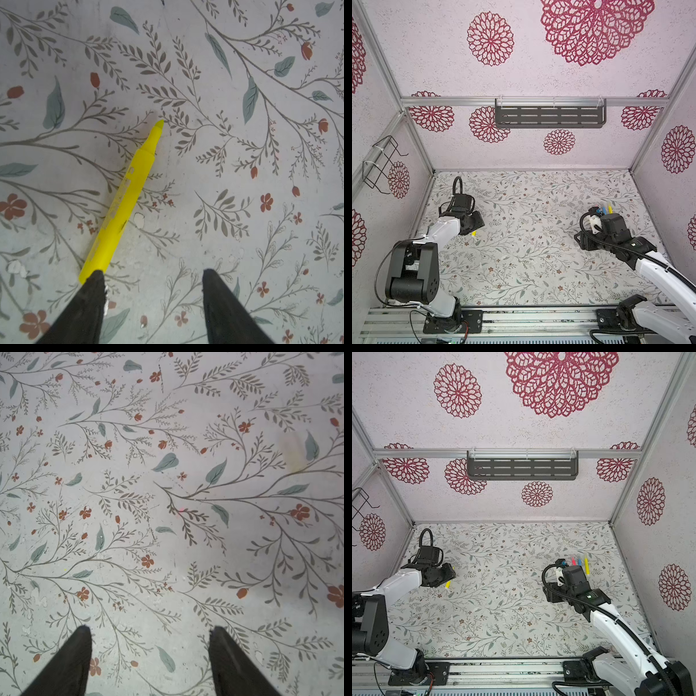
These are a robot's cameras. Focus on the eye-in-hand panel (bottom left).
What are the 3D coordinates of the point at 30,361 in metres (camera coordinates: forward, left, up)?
(0.339, 0.257, 0.276)

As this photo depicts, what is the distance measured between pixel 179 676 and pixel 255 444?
0.242 metres

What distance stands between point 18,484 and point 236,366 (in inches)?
13.41

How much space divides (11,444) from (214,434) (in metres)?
0.321

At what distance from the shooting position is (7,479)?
0.969 ft

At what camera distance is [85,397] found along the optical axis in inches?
11.73

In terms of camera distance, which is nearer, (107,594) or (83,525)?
(107,594)

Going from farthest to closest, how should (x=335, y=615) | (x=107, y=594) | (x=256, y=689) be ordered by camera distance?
(x=107, y=594)
(x=335, y=615)
(x=256, y=689)

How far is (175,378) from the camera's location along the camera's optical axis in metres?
0.274

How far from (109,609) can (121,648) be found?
0.040 metres

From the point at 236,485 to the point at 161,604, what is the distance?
0.478ft

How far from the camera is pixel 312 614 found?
197 mm

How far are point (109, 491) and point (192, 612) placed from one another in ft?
0.552

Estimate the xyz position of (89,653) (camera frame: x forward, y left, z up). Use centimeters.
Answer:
(9.2, 3.9, -5.7)

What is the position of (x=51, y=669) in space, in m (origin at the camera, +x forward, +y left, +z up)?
(0.063, 0.040, -0.045)

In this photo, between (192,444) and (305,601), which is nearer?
(305,601)

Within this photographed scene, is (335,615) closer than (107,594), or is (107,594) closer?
(335,615)

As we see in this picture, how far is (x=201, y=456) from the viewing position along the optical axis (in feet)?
0.806

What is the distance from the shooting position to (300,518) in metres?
0.214

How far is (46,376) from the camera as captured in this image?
323 mm

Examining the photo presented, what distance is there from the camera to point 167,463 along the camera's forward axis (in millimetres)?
251

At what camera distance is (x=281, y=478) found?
0.738 feet

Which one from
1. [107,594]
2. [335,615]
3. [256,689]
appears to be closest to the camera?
[256,689]
